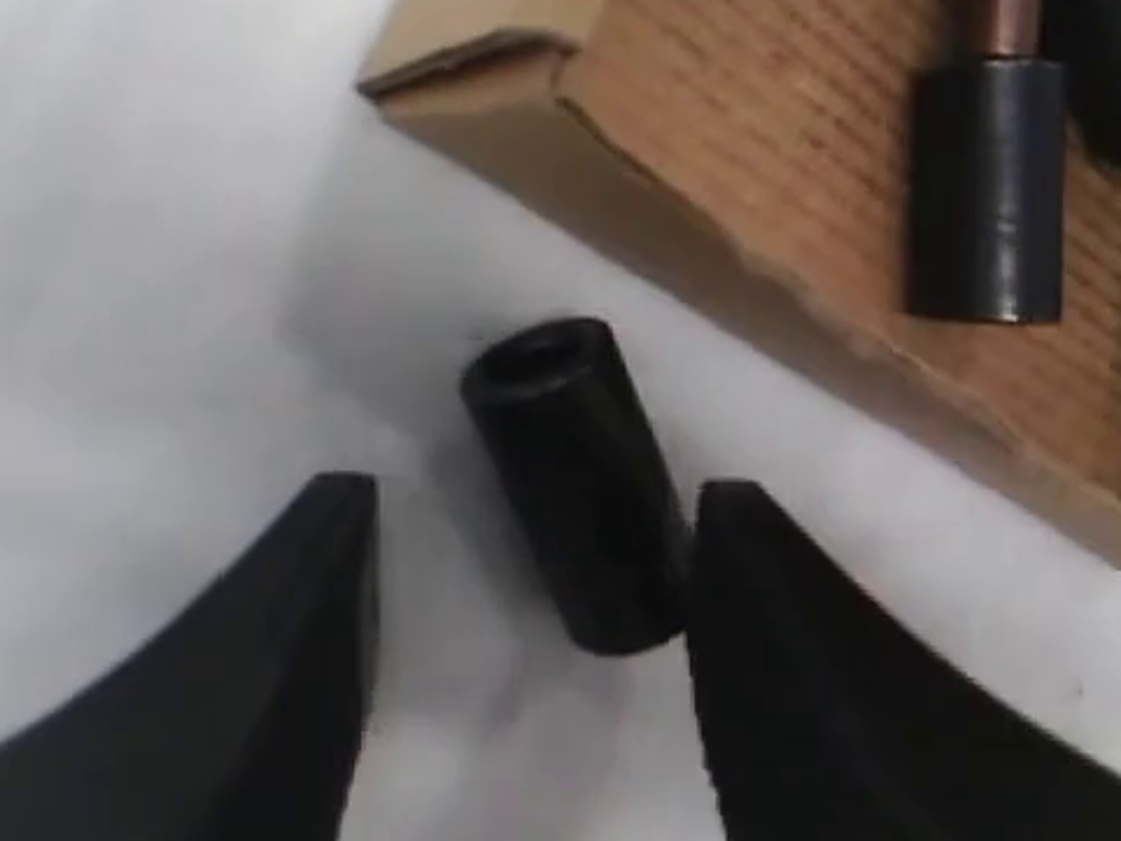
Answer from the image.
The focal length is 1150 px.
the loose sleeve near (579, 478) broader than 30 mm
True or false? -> false
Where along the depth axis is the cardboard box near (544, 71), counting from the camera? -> approx. 91 mm
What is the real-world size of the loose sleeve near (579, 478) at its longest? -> approx. 36 mm
